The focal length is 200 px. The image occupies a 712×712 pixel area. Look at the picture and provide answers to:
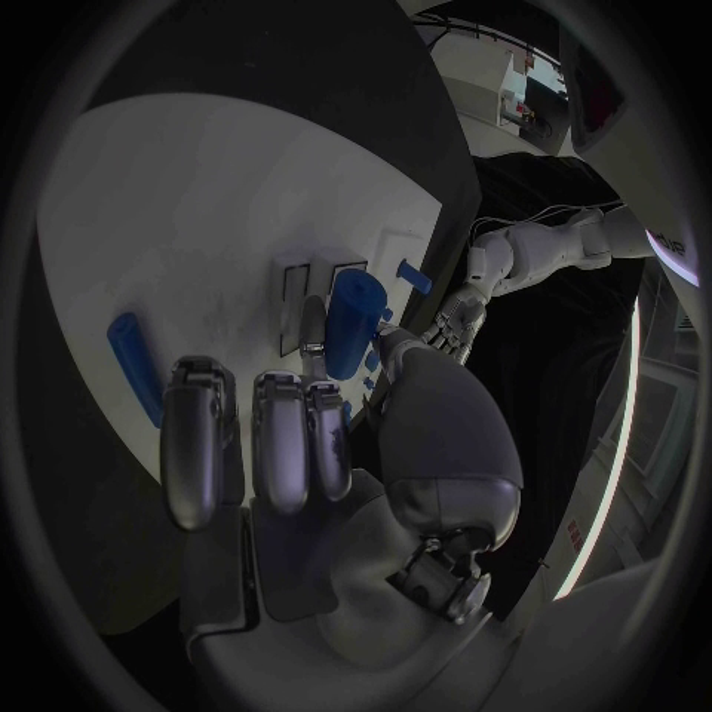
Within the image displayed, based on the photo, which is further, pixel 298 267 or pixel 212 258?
pixel 298 267

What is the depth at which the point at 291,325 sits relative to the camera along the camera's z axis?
132mm

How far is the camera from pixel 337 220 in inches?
5.14

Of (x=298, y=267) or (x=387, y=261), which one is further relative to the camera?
(x=387, y=261)

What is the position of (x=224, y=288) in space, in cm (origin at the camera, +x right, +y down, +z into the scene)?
(-6.6, -2.8, 9.1)

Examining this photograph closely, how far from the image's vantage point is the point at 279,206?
0.094 metres

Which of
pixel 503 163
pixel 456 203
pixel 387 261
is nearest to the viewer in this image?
pixel 387 261

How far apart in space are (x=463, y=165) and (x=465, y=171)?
2.5 centimetres

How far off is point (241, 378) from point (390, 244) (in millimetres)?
171

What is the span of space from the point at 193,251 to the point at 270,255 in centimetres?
4.4

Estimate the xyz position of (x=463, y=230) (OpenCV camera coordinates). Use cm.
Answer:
(32.2, -28.6, 47.7)

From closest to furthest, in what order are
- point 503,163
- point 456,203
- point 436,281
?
1. point 456,203
2. point 436,281
3. point 503,163

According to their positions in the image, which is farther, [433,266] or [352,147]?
[433,266]

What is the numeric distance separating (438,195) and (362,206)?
180 millimetres

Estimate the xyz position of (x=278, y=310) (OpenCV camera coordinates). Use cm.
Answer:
(-4.6, -2.3, 12.0)

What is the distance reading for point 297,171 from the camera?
0.295 feet

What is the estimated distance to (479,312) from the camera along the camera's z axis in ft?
1.043

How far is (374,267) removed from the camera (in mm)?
195

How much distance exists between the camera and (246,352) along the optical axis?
124 mm

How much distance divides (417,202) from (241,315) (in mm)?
216

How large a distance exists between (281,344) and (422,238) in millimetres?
235

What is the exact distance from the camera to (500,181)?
92.2cm

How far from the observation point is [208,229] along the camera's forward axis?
70mm
